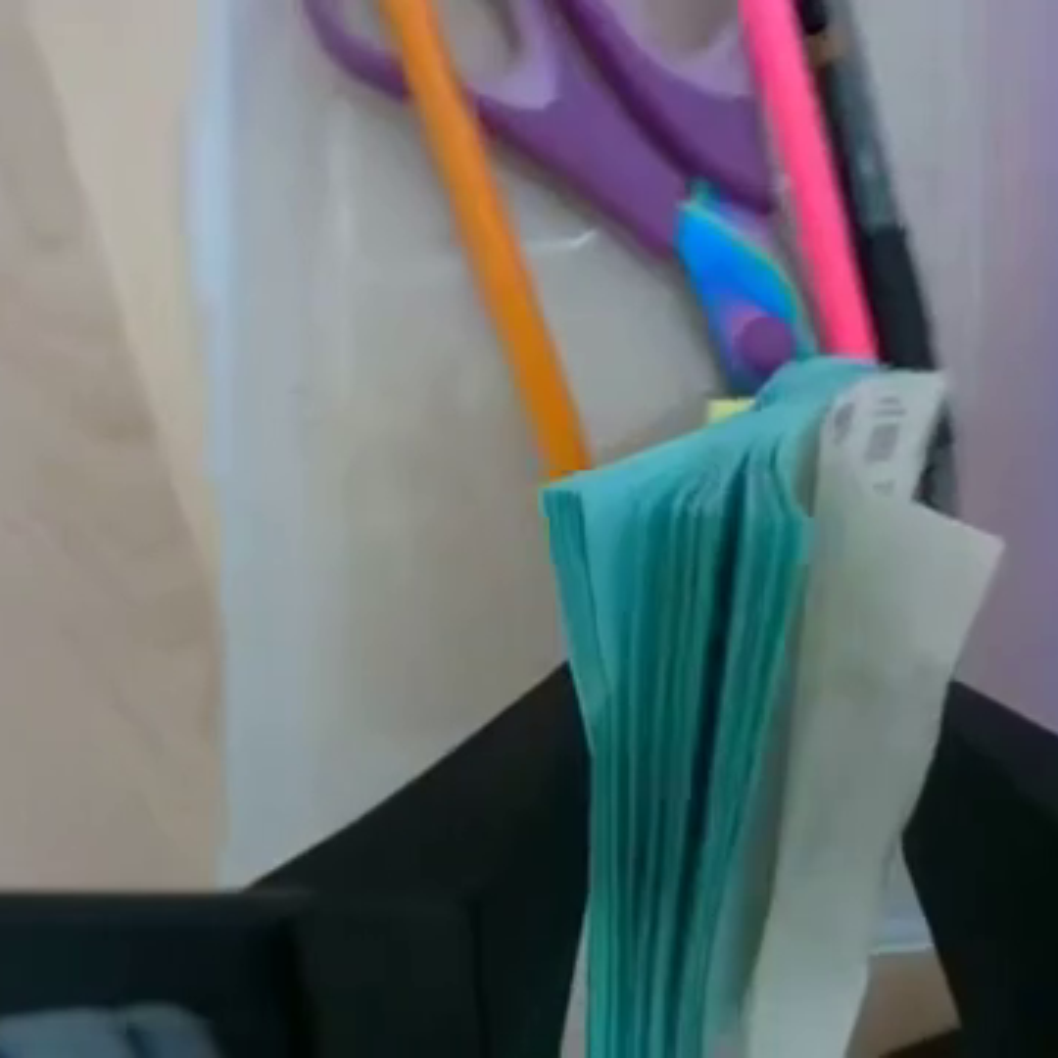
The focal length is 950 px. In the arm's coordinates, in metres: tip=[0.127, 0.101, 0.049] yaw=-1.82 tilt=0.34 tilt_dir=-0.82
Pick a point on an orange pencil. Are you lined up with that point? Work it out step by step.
Orange pencil: at (451, 130)
Where the gripper would land: (742, 695)
Error right in the picture ≈ -0.033 m
Error up in the picture ≈ 0.079 m
Picture right, in the arm's axes = (cos(yaw), sin(yaw)) = (cos(-1.82), sin(-1.82)) = (-0.247, -0.969)
Picture up, in the arm's axes = (-sin(yaw), cos(yaw)) = (0.969, -0.247)
Move = error right × picture right + error up × picture up = -0.033 × (-0.247, -0.969) + 0.079 × (0.969, -0.247) = (0.085, 0.012) m
Goal = tip + move = (0.127, 0.101) + (0.085, 0.012) = (0.212, 0.113) m
Distance to move = √(0.085² + 0.012²) = 0.086 m
Lined up (within 0.02 m)? 0.086 ≥ 0.02, so no
